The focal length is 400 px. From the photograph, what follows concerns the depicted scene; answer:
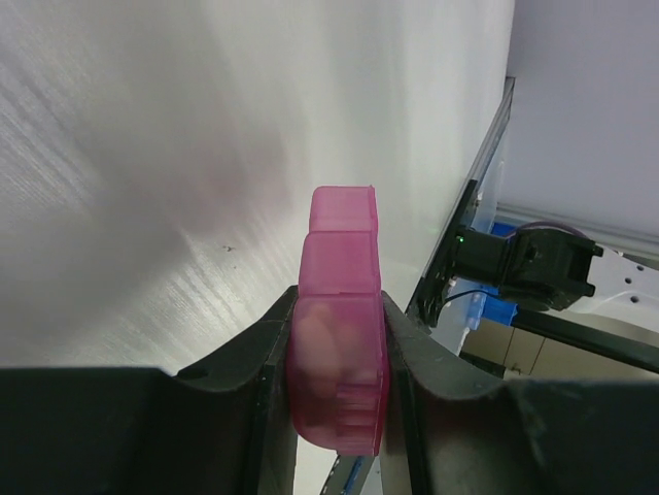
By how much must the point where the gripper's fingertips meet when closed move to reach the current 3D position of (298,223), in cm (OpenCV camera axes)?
(-1.8, -3.1, 4.0)

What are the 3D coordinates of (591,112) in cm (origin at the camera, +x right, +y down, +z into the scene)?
(39.4, -20.7, 61.0)

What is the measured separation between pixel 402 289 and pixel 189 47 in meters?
0.305

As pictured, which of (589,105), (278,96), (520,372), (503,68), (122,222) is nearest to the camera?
(122,222)

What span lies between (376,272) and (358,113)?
123mm

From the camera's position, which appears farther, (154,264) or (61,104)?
(154,264)

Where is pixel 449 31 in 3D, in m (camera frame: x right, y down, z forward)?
(0.087, -0.164, 0.303)

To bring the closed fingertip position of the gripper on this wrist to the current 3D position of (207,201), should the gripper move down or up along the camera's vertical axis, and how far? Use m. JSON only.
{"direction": "up", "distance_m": 0.035}

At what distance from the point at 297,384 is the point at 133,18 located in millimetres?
97

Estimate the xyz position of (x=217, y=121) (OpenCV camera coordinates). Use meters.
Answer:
(-0.038, -0.041, 0.129)

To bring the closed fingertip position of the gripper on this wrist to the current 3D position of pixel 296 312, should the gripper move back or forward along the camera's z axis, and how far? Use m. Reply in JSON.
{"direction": "back", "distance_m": 0.046}

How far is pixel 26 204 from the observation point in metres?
0.088

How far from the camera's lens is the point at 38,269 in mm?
93

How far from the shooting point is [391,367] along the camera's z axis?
0.081 metres

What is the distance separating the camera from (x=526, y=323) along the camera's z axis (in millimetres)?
4293

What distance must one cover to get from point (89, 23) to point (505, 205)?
86.3 cm

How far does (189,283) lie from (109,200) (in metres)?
0.042

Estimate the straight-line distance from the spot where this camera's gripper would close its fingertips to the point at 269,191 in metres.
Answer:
0.052

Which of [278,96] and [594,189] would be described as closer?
[278,96]

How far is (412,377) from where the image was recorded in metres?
0.072

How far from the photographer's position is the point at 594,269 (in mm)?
413

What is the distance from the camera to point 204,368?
3.04 inches

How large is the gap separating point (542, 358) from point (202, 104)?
203.00 inches

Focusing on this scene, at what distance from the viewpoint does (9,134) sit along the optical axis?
0.267ft

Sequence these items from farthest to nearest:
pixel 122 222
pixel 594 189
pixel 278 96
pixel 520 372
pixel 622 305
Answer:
1. pixel 520 372
2. pixel 594 189
3. pixel 622 305
4. pixel 278 96
5. pixel 122 222

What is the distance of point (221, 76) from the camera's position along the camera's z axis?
125mm

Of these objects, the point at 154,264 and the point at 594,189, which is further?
the point at 594,189
